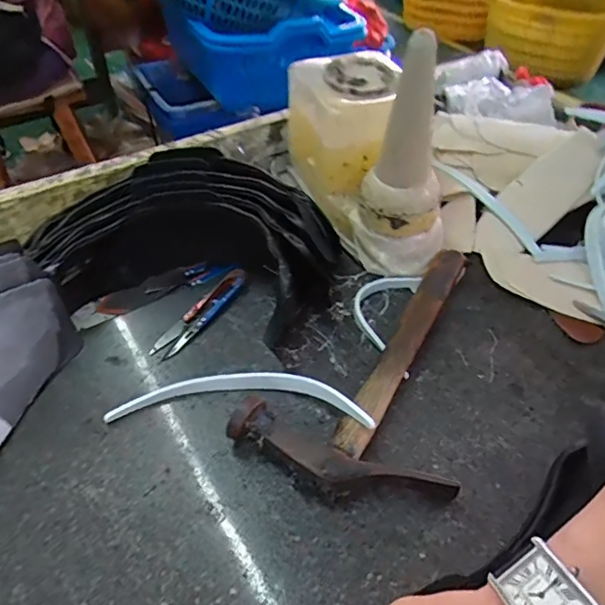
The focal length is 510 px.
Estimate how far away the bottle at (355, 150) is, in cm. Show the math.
Edge pixels: (366, 51), (373, 273)
True size ≈ 20.1 cm
Apparent size = √((373 − 366)² + (273 − 51)²) = 222 px
Distance = focal length × true size ÷ apparent size = 510 × 20.1 ÷ 222 = 46.2 cm
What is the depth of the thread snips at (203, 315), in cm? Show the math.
Edge pixels: (151, 355), (242, 270)
True size ≈ 10.7 cm
Apparent size = √((242 − 151)² + (355 − 270)²) = 125 px
Distance = focal length × true size ÷ apparent size = 510 × 10.7 ÷ 125 = 43.7 cm
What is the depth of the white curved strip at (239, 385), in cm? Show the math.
Edge pixels: (103, 416), (375, 423)
True size ≈ 19.5 cm
Apparent size = √((375 − 103)² + (423 − 416)²) = 272 px
Distance = focal length × true size ÷ apparent size = 510 × 19.5 ÷ 272 = 36.6 cm
